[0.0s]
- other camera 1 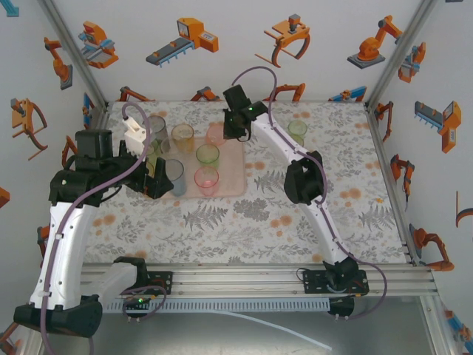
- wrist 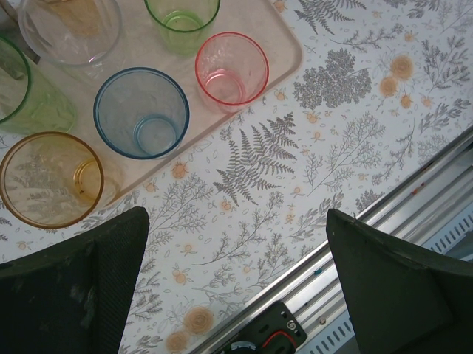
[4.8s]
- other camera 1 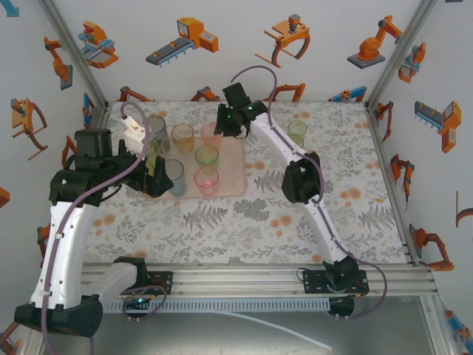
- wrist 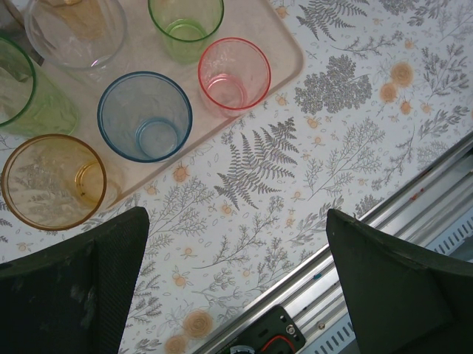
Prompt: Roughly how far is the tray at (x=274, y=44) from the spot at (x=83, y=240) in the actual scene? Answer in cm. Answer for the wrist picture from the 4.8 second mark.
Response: They're about 41.3 centimetres apart.

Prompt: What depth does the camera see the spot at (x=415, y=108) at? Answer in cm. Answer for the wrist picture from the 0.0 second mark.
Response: It's about 46.5 centimetres away.

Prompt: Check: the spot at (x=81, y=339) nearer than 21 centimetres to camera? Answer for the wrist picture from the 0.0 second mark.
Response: yep

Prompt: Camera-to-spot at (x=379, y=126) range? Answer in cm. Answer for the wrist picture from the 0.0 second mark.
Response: Around 45.4 centimetres.

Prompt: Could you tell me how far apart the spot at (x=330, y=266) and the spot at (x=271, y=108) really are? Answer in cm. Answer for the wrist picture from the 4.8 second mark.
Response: About 25.5 centimetres, straight-line.

